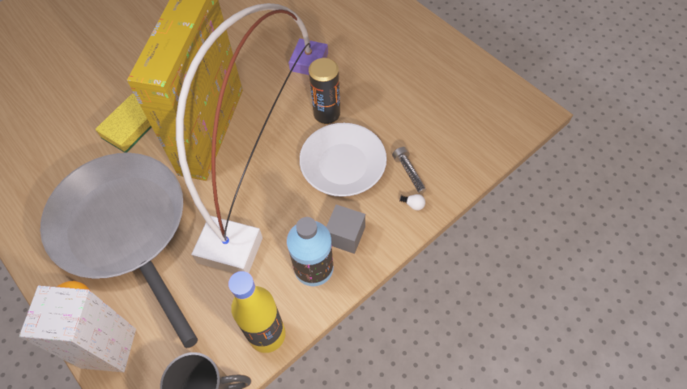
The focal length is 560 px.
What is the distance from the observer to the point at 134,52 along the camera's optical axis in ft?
3.93

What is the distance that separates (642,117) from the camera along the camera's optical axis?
206.7 cm

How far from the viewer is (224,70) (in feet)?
3.35

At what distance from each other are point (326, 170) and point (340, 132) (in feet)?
0.27

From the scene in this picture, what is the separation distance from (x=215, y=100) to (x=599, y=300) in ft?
4.40

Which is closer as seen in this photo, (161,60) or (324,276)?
(161,60)

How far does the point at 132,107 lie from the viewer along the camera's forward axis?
108.6 centimetres

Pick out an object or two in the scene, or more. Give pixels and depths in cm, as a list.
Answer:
- can (325, 90): 100.3 cm
- cube (346, 228): 92.6 cm

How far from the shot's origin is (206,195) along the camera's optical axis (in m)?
1.02

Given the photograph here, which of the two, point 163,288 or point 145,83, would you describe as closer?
point 145,83

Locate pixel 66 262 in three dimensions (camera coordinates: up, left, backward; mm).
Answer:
(-113, 457, -930)

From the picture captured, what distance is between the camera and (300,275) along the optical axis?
0.91m

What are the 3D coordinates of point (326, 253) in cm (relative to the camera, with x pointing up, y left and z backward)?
(-8.8, 2.6, -84.6)

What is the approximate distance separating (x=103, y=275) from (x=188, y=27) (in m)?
0.42

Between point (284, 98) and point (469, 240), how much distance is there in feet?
3.12

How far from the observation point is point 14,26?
124.3cm

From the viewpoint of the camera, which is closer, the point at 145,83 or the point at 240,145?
the point at 145,83

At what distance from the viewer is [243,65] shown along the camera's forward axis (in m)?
1.17
